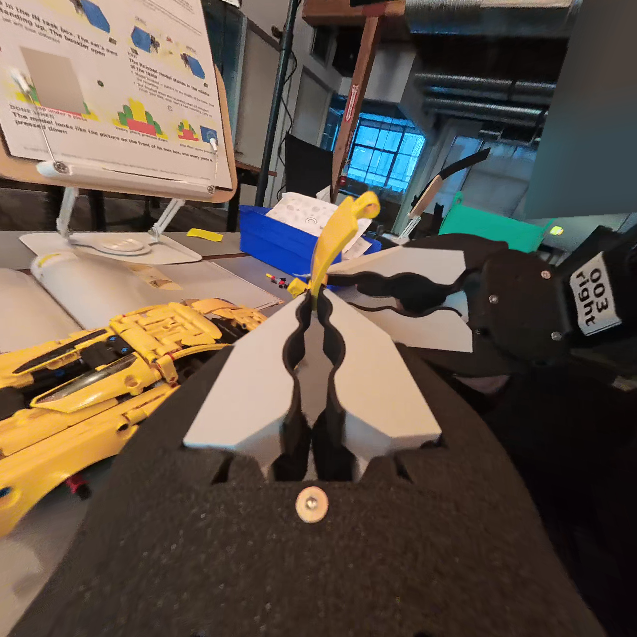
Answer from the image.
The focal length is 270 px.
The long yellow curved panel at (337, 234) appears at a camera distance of 4.5 inches.
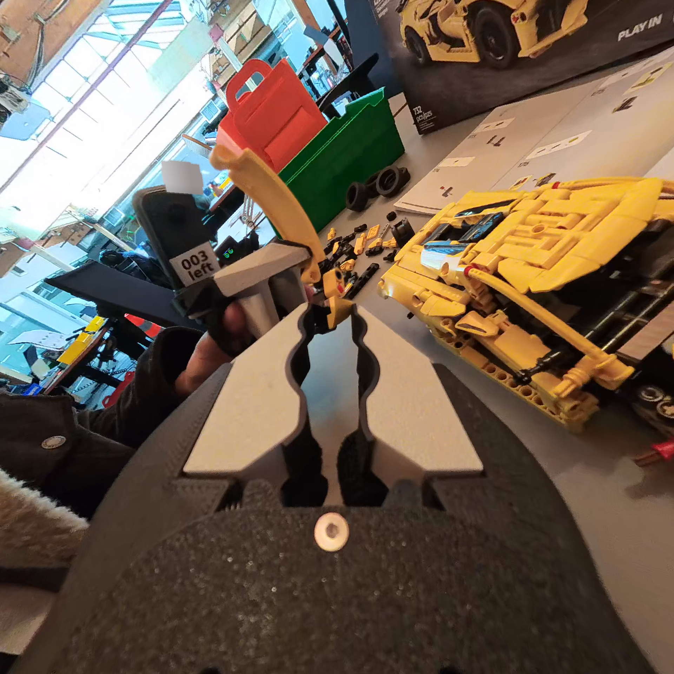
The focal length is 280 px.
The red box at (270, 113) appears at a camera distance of 34.9 inches.
